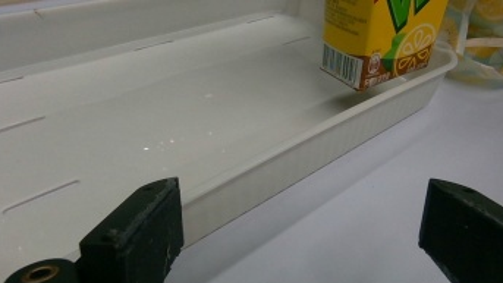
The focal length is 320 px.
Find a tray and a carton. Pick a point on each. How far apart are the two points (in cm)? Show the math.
Tray: pixel (112, 119), depth ~ 21.0 cm
Carton: pixel (380, 35), depth ~ 18.5 cm
Offset across the image ~ 17.5 cm
Depth offset = 21.0 - 18.5 = 2.5 cm
Total distance = sqrt(offset across the image**2 + depth offset**2) = sqrt(17.5**2 + 2.5**2) = 17.7 cm
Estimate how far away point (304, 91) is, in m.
0.249
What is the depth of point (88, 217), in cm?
16.0
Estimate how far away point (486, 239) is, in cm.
7.2
